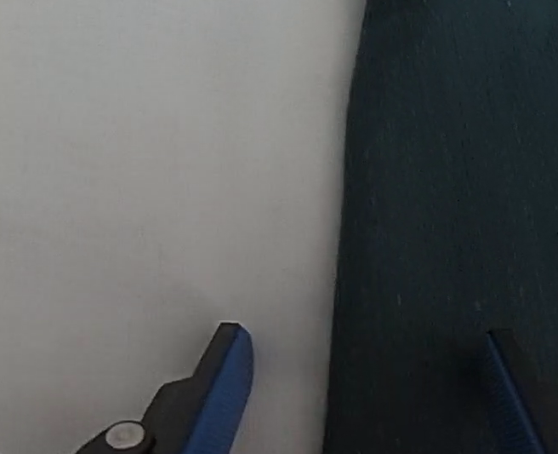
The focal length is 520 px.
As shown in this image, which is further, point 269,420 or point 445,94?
point 445,94

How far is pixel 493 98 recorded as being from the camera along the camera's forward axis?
168 millimetres

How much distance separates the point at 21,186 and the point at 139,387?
0.063 m

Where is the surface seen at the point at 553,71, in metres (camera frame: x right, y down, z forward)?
(0.110, -0.063, 0.182)

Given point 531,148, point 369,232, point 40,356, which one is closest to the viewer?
point 40,356

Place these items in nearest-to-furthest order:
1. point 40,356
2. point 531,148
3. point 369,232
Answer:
point 40,356 < point 369,232 < point 531,148

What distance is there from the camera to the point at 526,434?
0.077 metres

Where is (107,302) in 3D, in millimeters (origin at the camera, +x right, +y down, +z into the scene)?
(-44, 19, 127)

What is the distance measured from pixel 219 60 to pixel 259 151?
0.037 meters

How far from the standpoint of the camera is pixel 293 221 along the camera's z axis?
0.480 ft

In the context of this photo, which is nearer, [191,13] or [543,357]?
[543,357]

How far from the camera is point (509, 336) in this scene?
109 mm

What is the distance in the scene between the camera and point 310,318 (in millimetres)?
136

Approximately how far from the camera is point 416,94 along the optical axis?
6.43 inches

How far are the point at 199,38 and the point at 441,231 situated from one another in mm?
101

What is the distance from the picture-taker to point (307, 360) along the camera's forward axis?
5.17 inches

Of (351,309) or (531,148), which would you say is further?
(531,148)

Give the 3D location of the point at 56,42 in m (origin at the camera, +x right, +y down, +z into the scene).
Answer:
(-0.077, -0.059, 0.155)

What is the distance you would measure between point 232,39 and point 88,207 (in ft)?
0.248

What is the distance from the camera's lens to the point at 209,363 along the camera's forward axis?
0.340 feet

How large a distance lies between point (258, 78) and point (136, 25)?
0.047 m

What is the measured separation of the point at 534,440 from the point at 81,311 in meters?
0.106

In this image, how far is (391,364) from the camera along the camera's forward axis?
0.411ft
